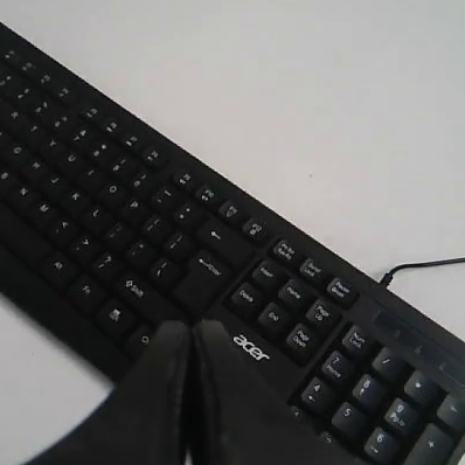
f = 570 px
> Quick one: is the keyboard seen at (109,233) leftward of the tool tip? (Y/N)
Y.
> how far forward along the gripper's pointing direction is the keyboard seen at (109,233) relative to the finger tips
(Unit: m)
Approximately 0.231 m.
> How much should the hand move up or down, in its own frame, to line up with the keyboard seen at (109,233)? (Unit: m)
Down by 0.050 m.
